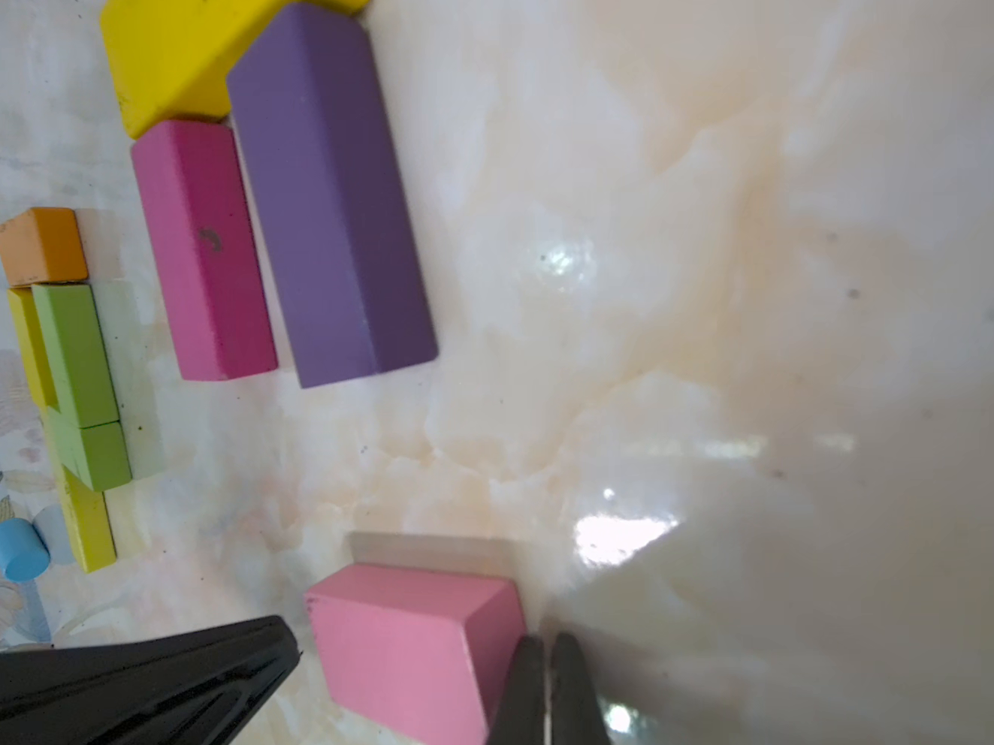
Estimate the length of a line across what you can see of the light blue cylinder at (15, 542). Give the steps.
Physical size ≈ 5.6 cm
Edge pixels: (5, 521), (34, 579)
Apparent size = √((34 - 5)² + (579 - 521)²) = 65 px
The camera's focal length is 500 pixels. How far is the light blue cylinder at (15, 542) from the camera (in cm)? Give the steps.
Distance from the camera = focal length · physical size / apparent size = 500 · 5.6 / 65 = 43.1 cm
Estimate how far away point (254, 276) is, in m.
0.136
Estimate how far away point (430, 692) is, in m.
0.096
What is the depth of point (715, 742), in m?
0.084
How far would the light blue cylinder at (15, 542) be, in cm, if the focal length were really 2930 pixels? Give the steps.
Distance from the camera = focal length · physical size / apparent size = 2930 · 5.6 / 65 = 252.4 cm
